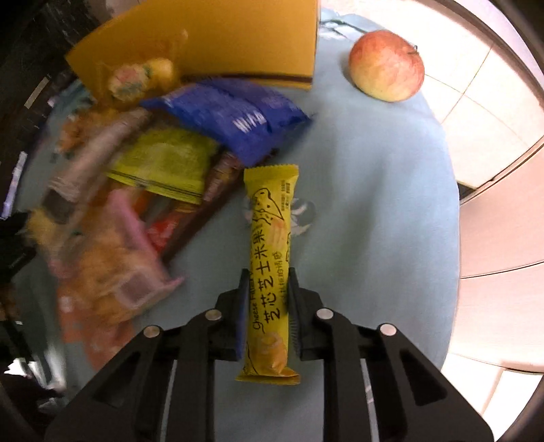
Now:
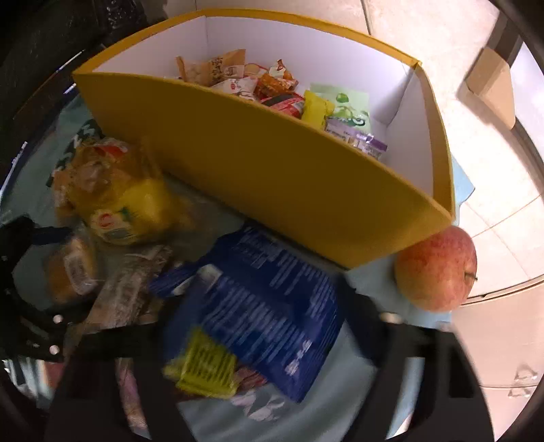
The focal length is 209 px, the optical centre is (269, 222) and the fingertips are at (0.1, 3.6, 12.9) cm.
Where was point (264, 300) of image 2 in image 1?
[225, 90]
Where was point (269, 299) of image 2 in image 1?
[229, 90]
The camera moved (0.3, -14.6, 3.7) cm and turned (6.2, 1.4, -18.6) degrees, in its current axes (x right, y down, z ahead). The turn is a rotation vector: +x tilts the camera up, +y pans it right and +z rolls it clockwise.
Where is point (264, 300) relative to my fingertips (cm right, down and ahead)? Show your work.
Match in image 1: (225, 90)
Lens distortion: too large to triangulate
Depth ≈ 11.7 cm
Right of the camera ≈ -0.3 cm
Down from the camera ≈ 4.6 cm
From the fingertips = (right, down, depth) − fingertips = (-0.3, 4.6, 11.7) − (0.1, 3.6, 12.9) = (-0.4, 1.0, -1.2) cm
Between the fingers? yes
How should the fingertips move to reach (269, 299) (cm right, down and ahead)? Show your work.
Match in image 1: (229, 90)
Lens distortion: too large to triangulate
Depth ≈ 11.9 cm
Right of the camera ≈ 0.0 cm
Down from the camera ≈ 4.6 cm
From the fingertips = (right, down, depth) − fingertips = (0.0, 4.6, 11.9) − (0.1, 3.6, 12.9) = (-0.1, 1.0, -1.0) cm
Between the fingers? yes
